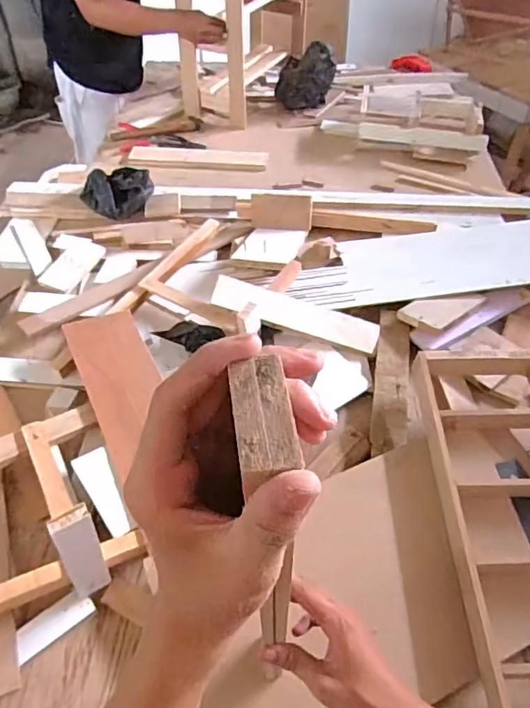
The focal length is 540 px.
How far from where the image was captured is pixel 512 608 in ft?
2.306

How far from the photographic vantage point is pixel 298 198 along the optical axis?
51.17 inches

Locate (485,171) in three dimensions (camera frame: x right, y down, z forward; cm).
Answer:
(60.8, -50.4, 149.8)

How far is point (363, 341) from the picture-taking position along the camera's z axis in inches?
41.40

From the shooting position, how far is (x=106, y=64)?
176.5 centimetres

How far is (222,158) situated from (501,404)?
104.8cm

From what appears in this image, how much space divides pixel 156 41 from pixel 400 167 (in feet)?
4.050

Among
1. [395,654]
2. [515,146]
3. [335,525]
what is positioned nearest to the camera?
[395,654]

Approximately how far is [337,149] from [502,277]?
29.34 inches

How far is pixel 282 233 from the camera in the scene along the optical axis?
1291 mm

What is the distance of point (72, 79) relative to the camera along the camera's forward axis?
177.2cm

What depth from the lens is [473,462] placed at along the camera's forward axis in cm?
84.9

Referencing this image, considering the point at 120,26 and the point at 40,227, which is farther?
the point at 120,26

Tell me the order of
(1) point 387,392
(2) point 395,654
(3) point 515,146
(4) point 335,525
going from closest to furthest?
(2) point 395,654
(4) point 335,525
(1) point 387,392
(3) point 515,146

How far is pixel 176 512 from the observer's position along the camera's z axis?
0.221 m

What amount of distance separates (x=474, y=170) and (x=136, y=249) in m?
0.946

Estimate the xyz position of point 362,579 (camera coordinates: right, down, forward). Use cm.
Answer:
(13.6, 31.2, 75.3)

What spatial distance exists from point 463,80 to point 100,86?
4.246ft

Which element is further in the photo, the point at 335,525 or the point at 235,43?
the point at 235,43

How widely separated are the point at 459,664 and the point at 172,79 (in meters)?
2.054

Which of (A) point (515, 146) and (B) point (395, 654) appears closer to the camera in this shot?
(B) point (395, 654)

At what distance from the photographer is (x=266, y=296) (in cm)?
105.0

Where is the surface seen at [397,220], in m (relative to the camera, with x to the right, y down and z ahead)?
(0.317, -0.317, 1.294)
